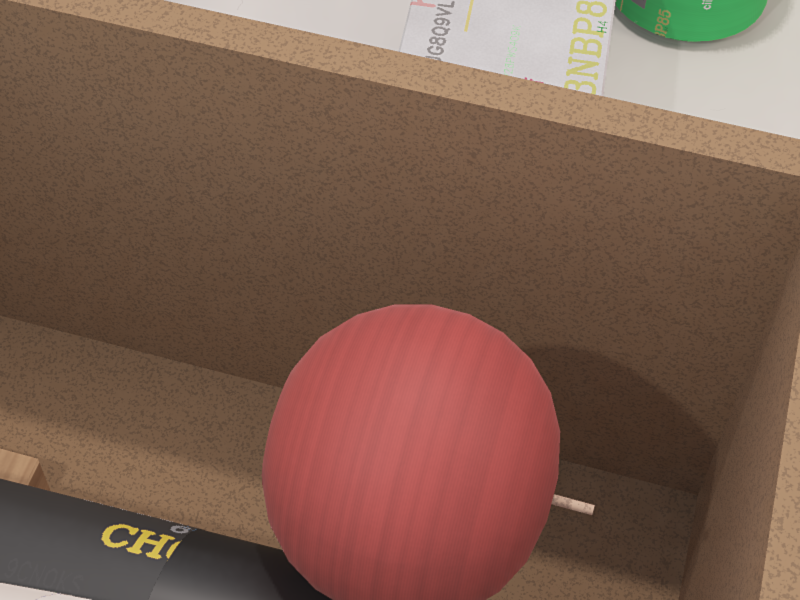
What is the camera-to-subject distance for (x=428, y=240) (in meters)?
0.43

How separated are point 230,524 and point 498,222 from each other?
0.496 feet

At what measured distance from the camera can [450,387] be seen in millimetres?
326

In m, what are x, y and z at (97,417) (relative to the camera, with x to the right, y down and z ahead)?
(-0.107, 0.042, 0.512)

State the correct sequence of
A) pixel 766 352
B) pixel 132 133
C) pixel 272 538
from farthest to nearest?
pixel 272 538
pixel 132 133
pixel 766 352

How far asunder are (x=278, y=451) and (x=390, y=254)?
11.6 cm

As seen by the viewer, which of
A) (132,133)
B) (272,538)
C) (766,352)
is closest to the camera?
(766,352)

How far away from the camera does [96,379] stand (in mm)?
521

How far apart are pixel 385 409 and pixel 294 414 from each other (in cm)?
2.5

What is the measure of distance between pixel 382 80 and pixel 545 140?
46 mm

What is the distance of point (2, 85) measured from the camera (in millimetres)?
426

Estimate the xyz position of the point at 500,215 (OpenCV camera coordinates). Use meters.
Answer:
(0.028, -0.024, 0.409)

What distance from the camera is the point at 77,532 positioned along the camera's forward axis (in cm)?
36.0

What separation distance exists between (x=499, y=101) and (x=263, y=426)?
18.2 cm

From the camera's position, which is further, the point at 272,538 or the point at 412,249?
the point at 272,538

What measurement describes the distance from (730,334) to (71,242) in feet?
0.71

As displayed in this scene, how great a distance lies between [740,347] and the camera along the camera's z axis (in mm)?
426

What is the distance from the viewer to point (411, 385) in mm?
325

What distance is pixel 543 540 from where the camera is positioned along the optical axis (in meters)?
0.49

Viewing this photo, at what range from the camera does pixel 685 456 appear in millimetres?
481

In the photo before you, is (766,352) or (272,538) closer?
(766,352)

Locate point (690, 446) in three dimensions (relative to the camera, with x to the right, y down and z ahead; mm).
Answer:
(96, 48, 475)

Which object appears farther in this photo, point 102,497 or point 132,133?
point 102,497
